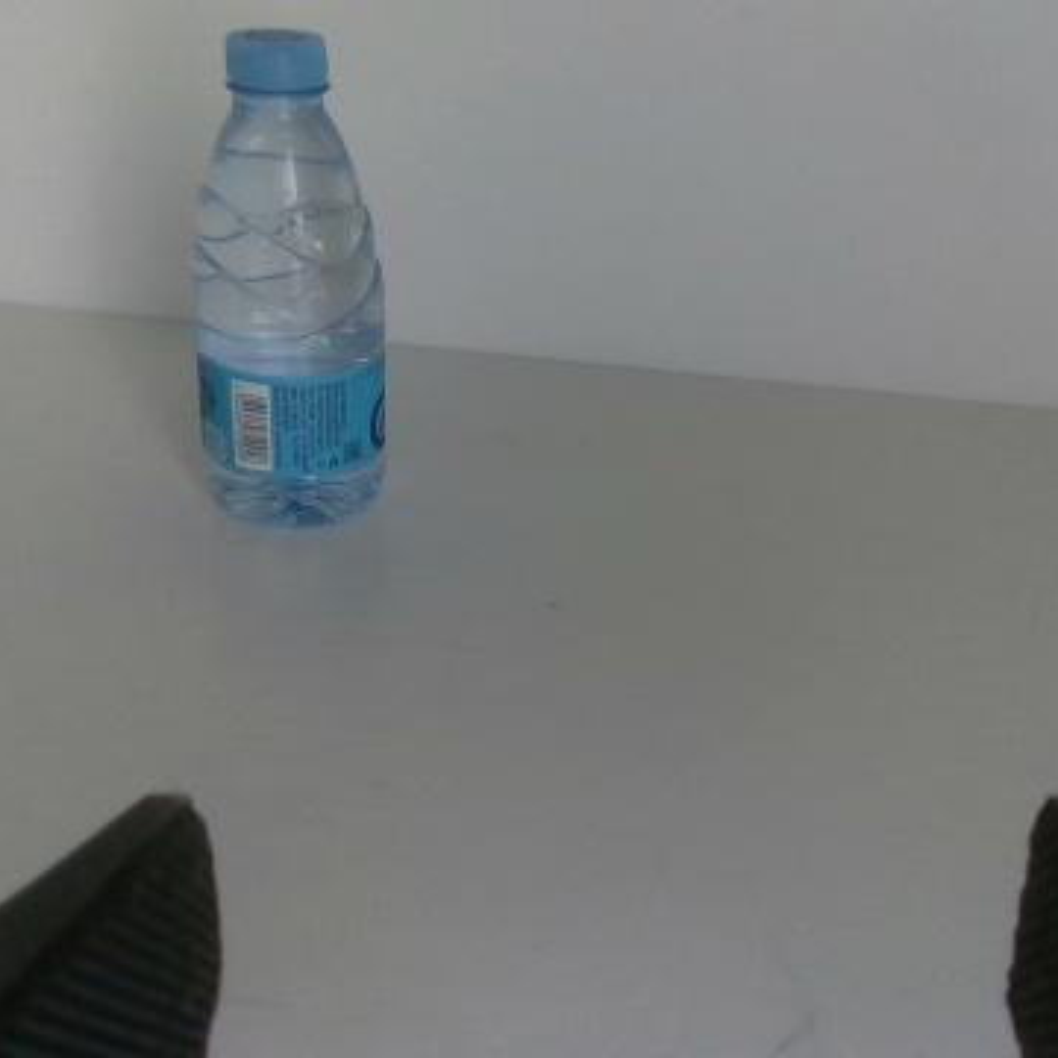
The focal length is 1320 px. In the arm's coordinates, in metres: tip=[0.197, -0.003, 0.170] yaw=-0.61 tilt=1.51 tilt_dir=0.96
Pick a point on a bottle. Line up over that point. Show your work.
Bottle: at (283, 263)
Going straight down, the gripper lands: below the picture
Error right in the picture ≈ -0.097 m
Error up in the picture ≈ 0.352 m
Picture right, in the arm's axes = (cos(yaw), sin(yaw)) = (cos(-0.61), sin(-0.61)) = (0.820, -0.573)
Picture up, in the arm's axes = (-sin(yaw), cos(yaw)) = (0.573, 0.820)
Move = error right · picture right + error up · picture up = -0.097 · (0.820, -0.573) + 0.352 · (0.573, 0.820) = (0.122, 0.344) m
Target = tip + move = (0.197, -0.003) + (0.122, 0.344) = (0.319, 0.341) m
Length of the move = √(0.122² + 0.344²) = 0.365 m
Lined up before moving (within 0.02 m)? 0.365 ≥ 0.02, so no
